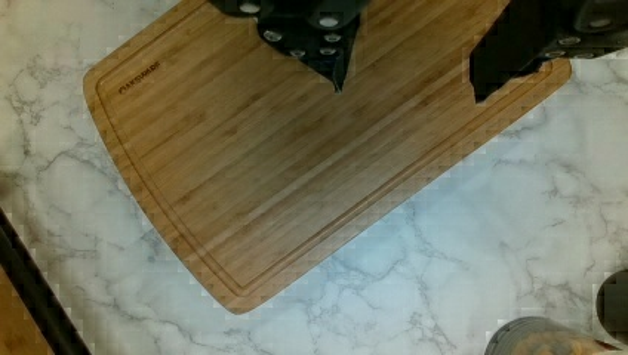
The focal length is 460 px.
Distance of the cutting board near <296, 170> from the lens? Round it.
Close to 0.44 m.

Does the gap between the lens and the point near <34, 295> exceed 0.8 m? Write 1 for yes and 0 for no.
0

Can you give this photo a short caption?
A robot gripper hovers above a wooden cutting board with rounded corners.

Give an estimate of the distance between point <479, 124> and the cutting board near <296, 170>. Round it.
Roughly 0.18 m.

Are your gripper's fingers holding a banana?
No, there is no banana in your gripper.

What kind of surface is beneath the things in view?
A white and grey marble-patterned surface

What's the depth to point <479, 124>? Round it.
I'd say 0.43 m.

